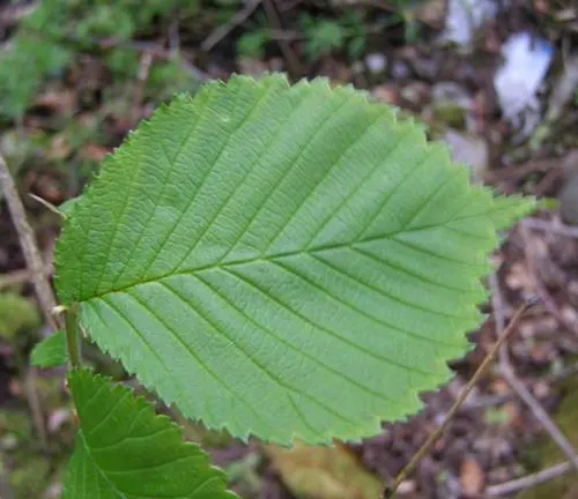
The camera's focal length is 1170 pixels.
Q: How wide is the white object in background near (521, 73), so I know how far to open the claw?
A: 27 mm.
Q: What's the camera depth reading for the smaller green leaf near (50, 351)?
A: 247 mm.
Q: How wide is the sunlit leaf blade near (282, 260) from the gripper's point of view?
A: 72 mm.
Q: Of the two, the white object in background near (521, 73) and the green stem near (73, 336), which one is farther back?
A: The white object in background.
